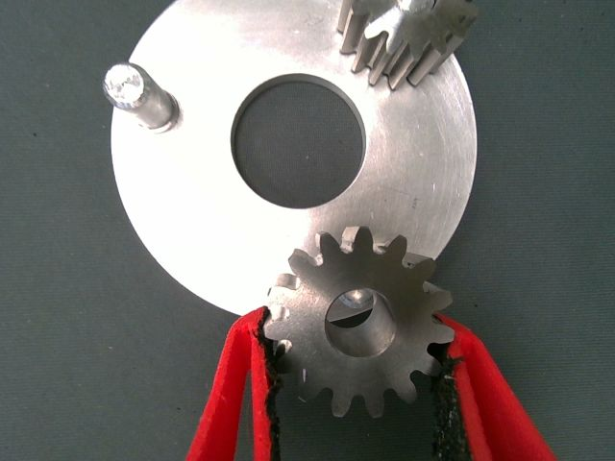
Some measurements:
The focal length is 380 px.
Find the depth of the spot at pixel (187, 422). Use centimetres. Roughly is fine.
14

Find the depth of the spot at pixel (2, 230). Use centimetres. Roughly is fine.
13

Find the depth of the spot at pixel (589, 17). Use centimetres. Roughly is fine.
15

